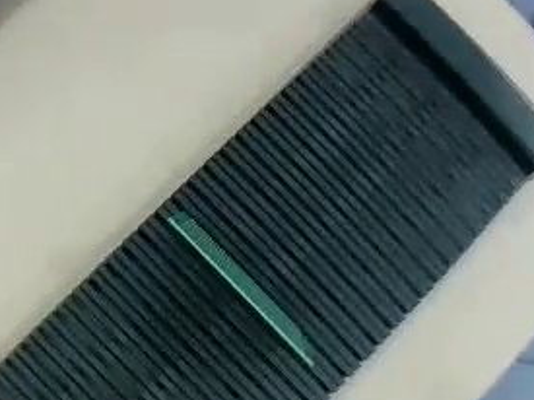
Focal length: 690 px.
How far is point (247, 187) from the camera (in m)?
0.476
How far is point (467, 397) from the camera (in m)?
0.502
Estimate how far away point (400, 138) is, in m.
0.486
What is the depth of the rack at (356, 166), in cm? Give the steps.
Real span ≈ 17.4 cm
Edge pixels: (162, 210), (336, 390)
Span in pixels = sqrt((336 - 162)^2 + (390 - 210)^2) = 250 px
Depth = focal length * real span / span in pixels = 690 * 17.4 / 250 = 48.0 cm
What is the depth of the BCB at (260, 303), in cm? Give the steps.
Real span ≈ 14.0 cm
Edge pixels: (172, 212), (314, 359)
Span in pixels = sqrt((314 - 172)^2 + (359 - 212)^2) = 204 px
Depth = focal length * real span / span in pixels = 690 * 14.0 / 204 = 47.4 cm
